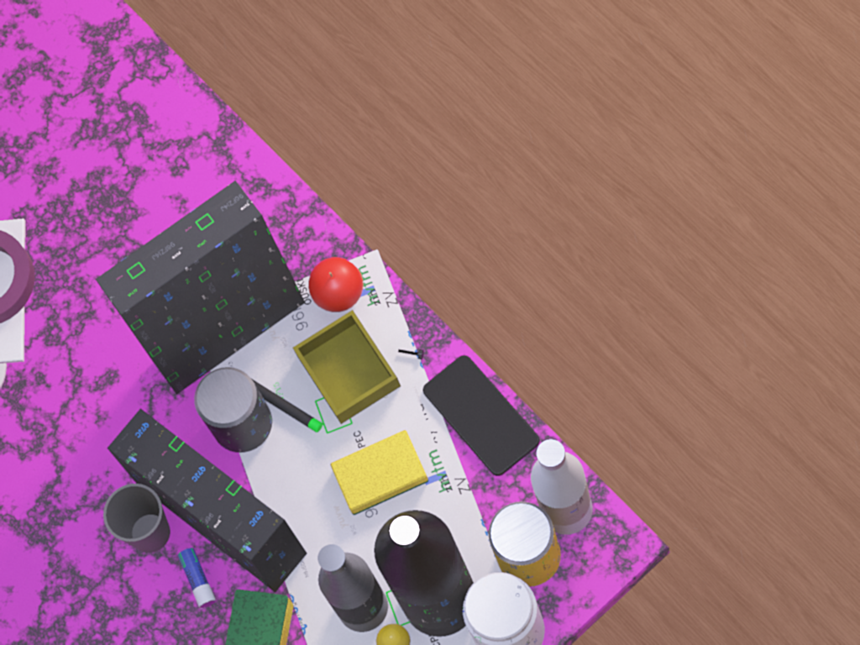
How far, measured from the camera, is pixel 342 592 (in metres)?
2.896

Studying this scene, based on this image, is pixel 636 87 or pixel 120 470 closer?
pixel 120 470

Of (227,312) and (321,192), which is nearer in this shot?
(227,312)

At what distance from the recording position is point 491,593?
290.6cm

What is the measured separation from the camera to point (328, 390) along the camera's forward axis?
3.145m

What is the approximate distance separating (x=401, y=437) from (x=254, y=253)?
289 mm

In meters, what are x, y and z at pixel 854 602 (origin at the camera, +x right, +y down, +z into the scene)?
(0.628, 0.414, 3.878)

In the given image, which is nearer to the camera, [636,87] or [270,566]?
[270,566]

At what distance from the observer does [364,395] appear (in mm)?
3103

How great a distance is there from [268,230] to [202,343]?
0.206 metres

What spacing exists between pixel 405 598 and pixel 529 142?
1.460 m

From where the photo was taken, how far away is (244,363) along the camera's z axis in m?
3.174

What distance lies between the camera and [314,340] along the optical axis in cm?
314.2

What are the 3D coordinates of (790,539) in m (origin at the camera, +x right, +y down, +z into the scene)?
(0.539, 0.325, 3.921)

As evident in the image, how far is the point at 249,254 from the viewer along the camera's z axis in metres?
2.982

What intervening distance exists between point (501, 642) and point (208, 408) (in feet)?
1.456

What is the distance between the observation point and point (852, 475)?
394.2cm

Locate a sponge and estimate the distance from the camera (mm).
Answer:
[379, 472], 3080 mm
